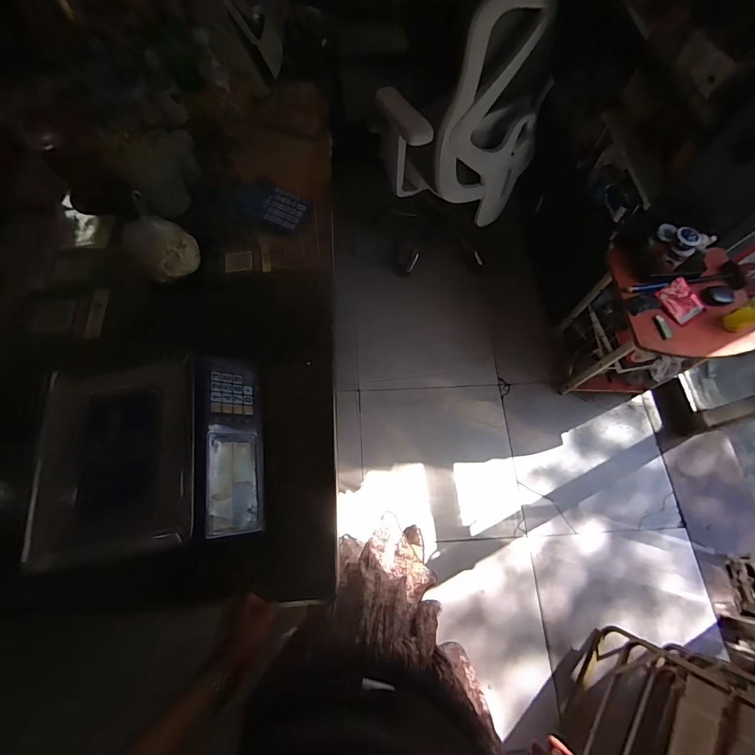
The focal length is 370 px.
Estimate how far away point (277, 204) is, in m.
0.880
